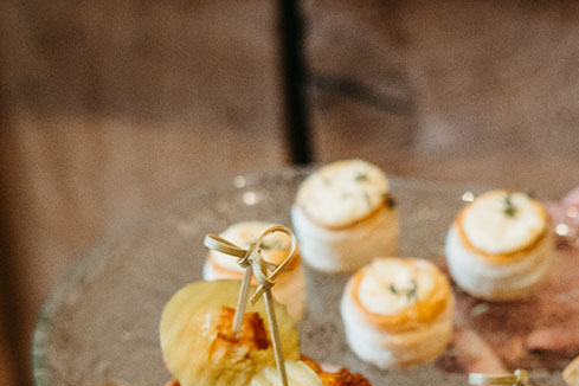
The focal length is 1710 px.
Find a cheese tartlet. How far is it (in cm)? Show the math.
Pixel: (346, 216)
Edge pixels: (332, 271), (358, 159)
Apparent size = sqrt((358 - 332)^2 + (271 - 159)^2) = 115 px
Actual size: about 5.1 cm
Distance = focal length * actual size / apparent size = 1710 * 5.1 / 115 = 75.8 cm
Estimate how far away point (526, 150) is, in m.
0.88
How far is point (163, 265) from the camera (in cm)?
75.7
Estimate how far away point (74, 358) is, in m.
0.70
